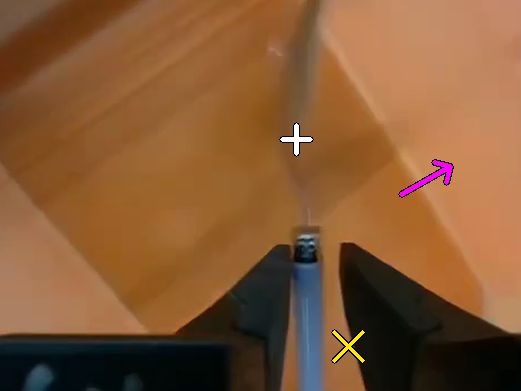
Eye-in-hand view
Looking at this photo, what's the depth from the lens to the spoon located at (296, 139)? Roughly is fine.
The camera is 0.12 m from the spoon located at (296, 139).

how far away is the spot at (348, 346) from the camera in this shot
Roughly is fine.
That's 0.13 m.

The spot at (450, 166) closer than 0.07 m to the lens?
No

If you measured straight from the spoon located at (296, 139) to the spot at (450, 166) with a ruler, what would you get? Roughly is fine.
They're about 0.06 m apart.

